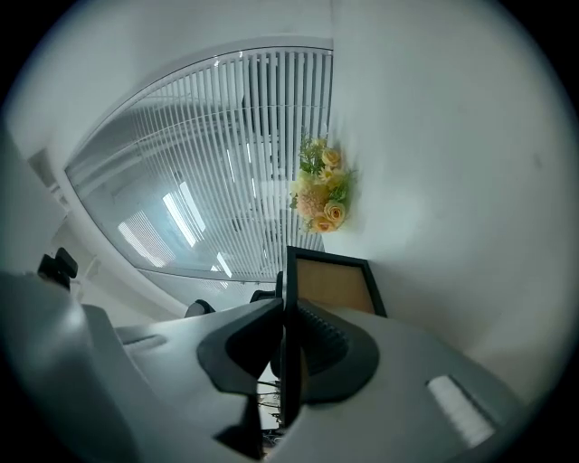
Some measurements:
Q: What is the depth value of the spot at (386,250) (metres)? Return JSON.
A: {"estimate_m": 0.133}
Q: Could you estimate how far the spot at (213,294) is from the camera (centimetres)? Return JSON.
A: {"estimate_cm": 119.6}
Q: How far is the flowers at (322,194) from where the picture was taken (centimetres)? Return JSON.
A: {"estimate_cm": 25.9}
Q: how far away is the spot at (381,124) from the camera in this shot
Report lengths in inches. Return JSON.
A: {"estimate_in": 4.6}
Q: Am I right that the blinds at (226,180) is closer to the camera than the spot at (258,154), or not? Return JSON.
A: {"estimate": false}
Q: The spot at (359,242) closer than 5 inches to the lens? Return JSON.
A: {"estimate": false}
